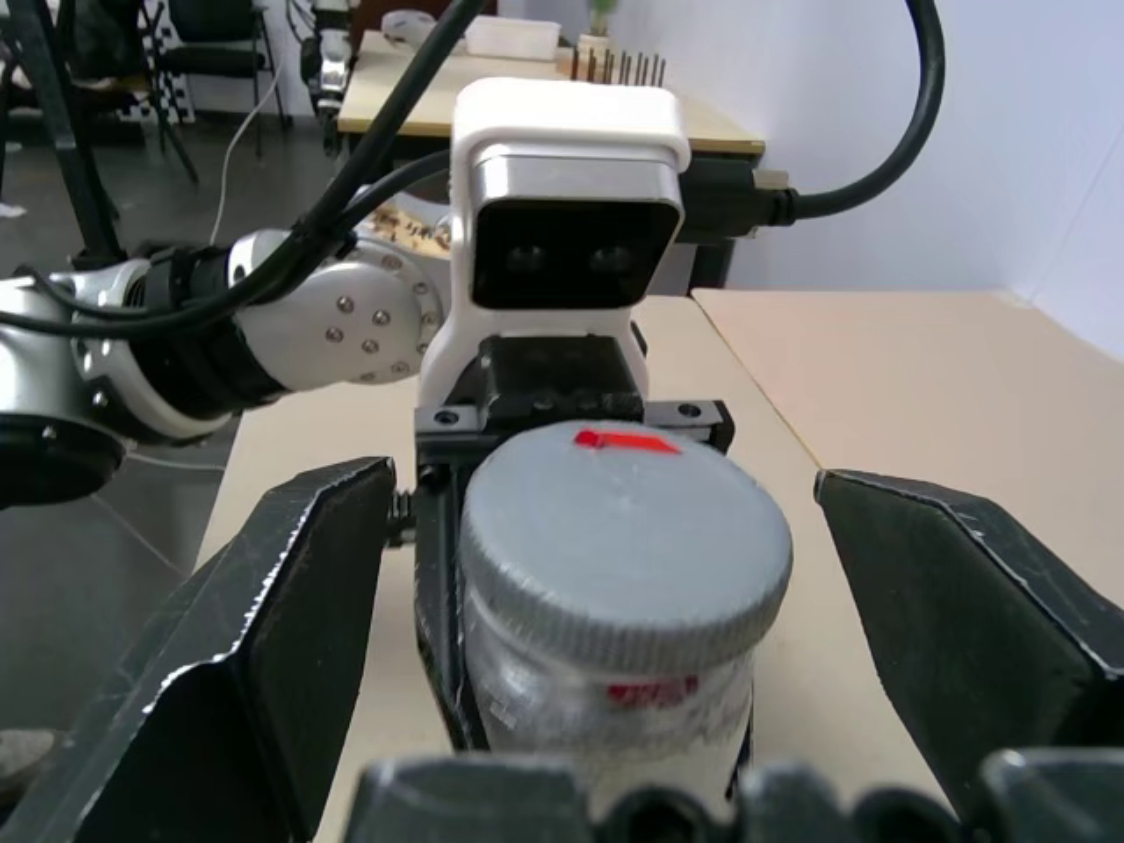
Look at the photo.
Width-wise, the round grey ribbed screw lid comes in at 4.5 cm.
The range from the camera to the round grey ribbed screw lid is 8.7 cm.
